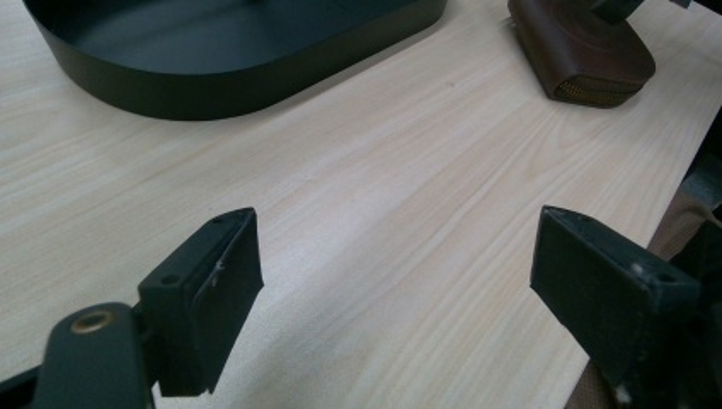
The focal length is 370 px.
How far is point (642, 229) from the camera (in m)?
0.208
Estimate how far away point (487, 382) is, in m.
0.146
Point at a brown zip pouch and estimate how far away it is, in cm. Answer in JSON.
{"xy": [588, 55], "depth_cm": 24.7}
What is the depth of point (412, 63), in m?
0.252
